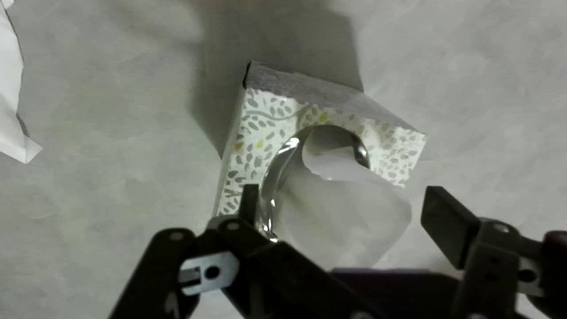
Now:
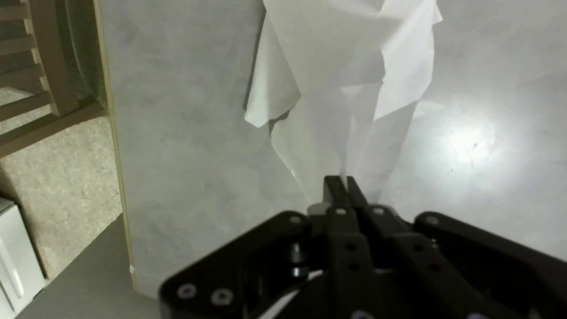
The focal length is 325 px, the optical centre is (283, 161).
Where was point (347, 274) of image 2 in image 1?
on the gripper
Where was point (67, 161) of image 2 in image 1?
out of view
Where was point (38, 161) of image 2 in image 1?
out of view
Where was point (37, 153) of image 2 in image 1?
out of view
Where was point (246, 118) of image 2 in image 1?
out of view
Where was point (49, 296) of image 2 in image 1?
out of view
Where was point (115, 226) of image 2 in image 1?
out of view
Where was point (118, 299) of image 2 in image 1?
out of view
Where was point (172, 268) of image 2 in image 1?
out of view
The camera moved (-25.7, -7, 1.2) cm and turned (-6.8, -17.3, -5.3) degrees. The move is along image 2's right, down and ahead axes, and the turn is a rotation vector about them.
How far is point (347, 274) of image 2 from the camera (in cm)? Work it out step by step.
Match in image 1: it moves with the camera, so can't triangulate
Depth by eye ~ 8.6 cm
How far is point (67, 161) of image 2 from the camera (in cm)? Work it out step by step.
Match in image 1: out of view, so can't triangulate
Depth by eye ~ 189.7 cm
